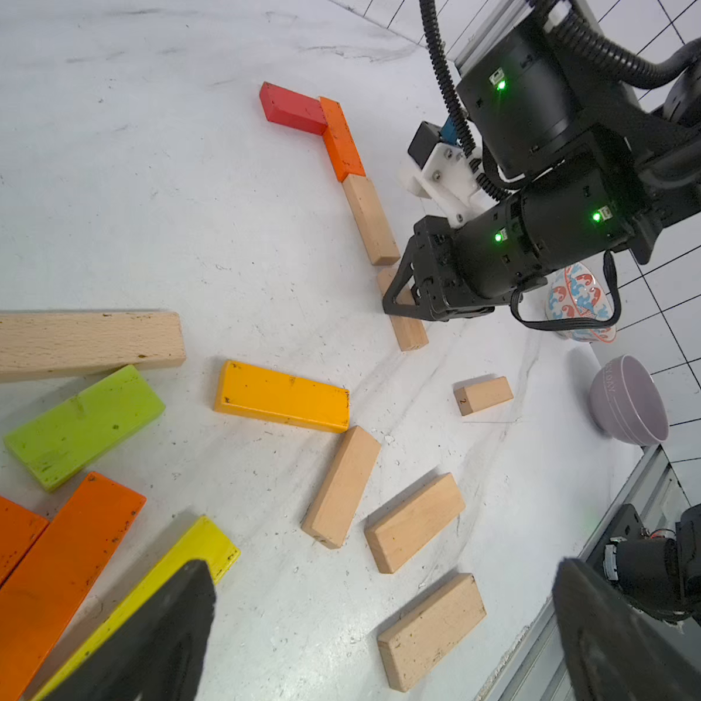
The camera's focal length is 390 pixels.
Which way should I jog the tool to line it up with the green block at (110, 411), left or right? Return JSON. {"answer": "left"}
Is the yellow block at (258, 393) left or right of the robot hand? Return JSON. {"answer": "left"}
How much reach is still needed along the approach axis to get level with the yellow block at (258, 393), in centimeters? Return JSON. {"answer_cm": 15.1}
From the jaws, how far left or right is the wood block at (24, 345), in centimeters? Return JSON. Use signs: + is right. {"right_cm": -16.8}
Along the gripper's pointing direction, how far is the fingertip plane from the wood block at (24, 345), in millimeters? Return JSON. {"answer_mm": 109}
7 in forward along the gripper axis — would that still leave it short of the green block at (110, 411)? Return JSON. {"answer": false}
